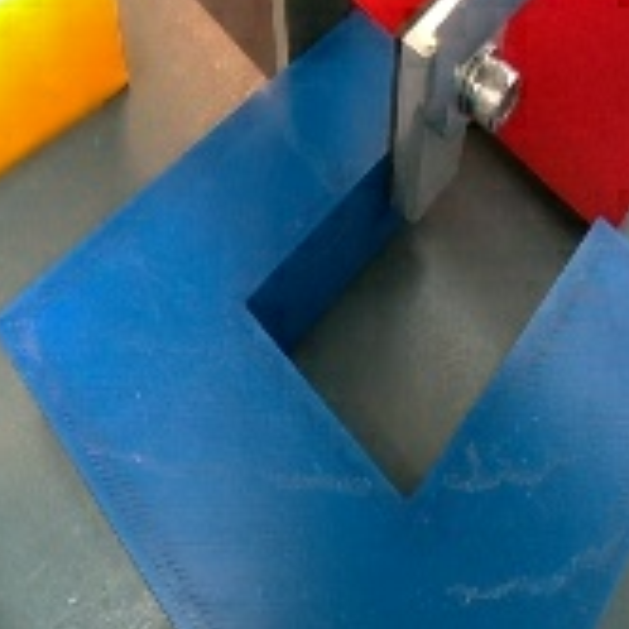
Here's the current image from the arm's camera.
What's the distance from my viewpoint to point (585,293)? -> Approx. 12.5cm
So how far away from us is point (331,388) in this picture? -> Approx. 13.9cm
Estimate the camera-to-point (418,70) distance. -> Approx. 11.6cm
